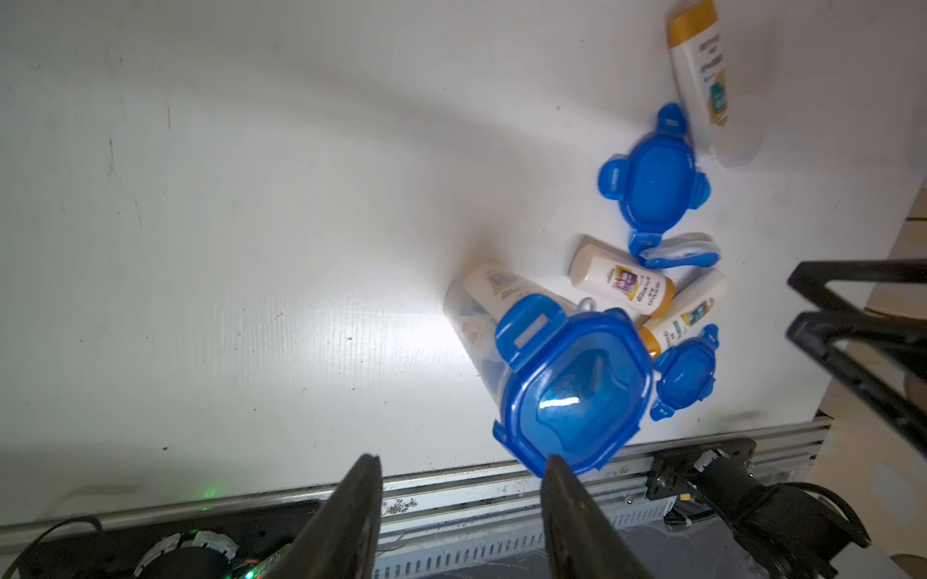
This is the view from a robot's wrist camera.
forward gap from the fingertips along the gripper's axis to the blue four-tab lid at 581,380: 2.3 in
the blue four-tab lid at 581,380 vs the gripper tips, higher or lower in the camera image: higher
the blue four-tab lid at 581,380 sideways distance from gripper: 2.3 in to the right
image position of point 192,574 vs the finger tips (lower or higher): lower
